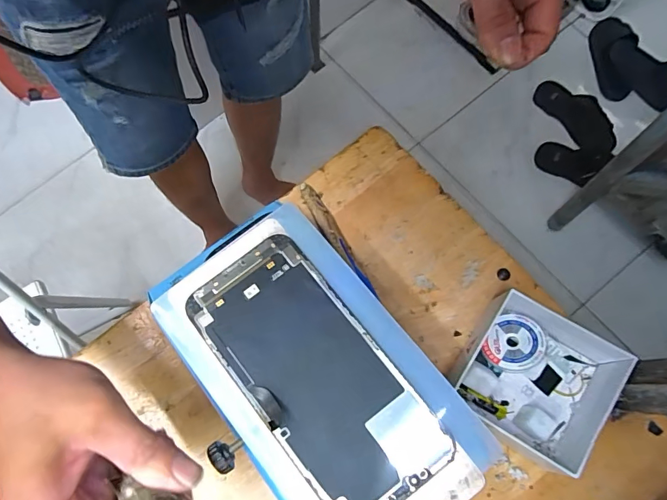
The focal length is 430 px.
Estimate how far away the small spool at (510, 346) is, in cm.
35.1
